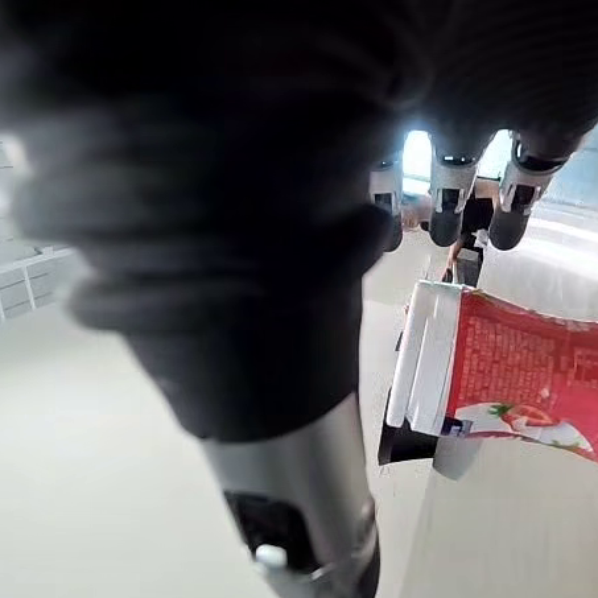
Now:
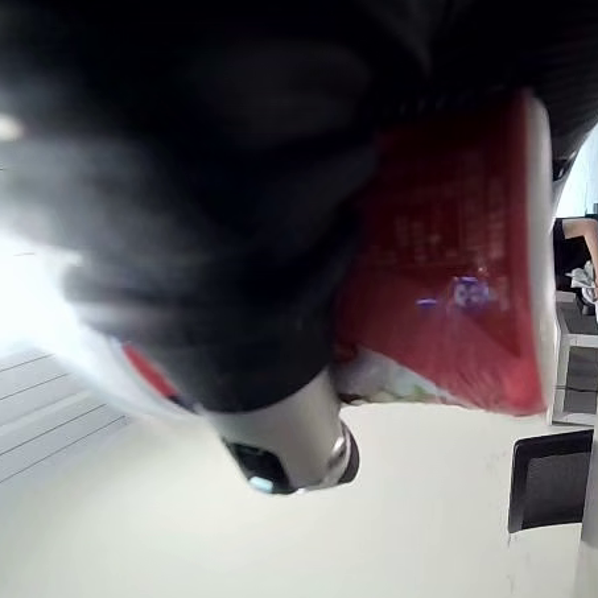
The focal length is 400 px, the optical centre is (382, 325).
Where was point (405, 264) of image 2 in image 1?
moved
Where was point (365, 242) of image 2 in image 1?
moved
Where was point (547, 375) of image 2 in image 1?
moved
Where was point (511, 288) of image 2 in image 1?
moved
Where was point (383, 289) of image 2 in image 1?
moved
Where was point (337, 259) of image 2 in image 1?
on the gripper
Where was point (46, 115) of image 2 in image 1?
on the gripper
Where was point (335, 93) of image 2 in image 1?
on the gripper
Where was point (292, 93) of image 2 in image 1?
on the gripper
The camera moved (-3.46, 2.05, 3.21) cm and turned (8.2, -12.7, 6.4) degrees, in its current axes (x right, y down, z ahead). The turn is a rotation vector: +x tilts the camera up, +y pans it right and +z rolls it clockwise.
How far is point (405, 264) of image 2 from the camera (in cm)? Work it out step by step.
Match in image 1: it moved, so can't triangulate
Depth ≈ 7.5 cm
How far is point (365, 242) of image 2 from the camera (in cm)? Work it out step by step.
Match in image 1: it moved, so can't triangulate
Depth ≈ 7.5 cm
